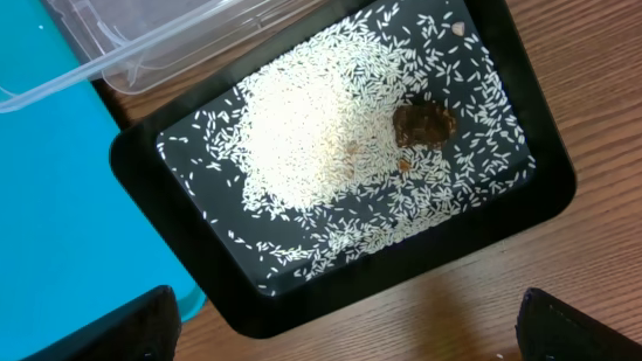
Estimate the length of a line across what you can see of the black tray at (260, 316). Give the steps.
Actual size ≈ 27.3 cm
Opposite edges: (156, 227), (529, 65)
Size in the image = sqrt((529 - 156)^2 + (227 - 65)^2) = 407 px
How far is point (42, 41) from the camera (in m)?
0.273
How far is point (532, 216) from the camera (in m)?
0.262
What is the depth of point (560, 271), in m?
0.305
